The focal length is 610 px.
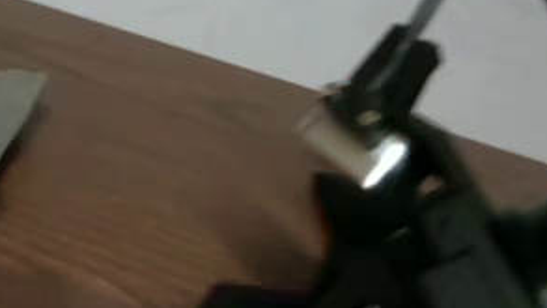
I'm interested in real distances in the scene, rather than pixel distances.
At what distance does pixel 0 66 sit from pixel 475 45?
0.431m

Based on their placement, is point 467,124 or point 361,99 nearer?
point 361,99

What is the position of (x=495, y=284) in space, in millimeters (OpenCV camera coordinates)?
(58, 35, 168)

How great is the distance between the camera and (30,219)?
341 millimetres

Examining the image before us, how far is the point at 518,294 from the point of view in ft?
0.547

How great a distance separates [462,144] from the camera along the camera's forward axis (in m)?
0.632

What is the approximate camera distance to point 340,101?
20.9cm

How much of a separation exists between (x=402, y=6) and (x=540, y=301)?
0.453 meters

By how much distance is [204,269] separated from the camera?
1.172 feet

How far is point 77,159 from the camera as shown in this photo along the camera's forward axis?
0.403 m

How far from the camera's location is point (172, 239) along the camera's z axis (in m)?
0.369

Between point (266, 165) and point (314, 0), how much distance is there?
0.191 meters

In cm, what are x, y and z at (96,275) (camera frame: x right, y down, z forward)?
(-9.7, 6.6, 32.4)

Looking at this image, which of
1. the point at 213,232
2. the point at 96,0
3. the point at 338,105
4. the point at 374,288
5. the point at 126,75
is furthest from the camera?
the point at 96,0

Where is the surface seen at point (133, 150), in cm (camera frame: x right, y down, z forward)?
(-10.3, -0.3, 43.6)

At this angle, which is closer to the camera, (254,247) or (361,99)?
(361,99)

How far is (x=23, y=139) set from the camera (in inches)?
15.84

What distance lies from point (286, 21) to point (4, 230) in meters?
0.357

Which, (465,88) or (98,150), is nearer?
(98,150)

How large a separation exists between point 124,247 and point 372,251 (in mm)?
196

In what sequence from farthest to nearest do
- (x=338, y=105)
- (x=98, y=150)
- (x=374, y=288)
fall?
(x=98, y=150), (x=338, y=105), (x=374, y=288)

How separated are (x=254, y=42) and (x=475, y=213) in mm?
448

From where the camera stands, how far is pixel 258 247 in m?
0.391
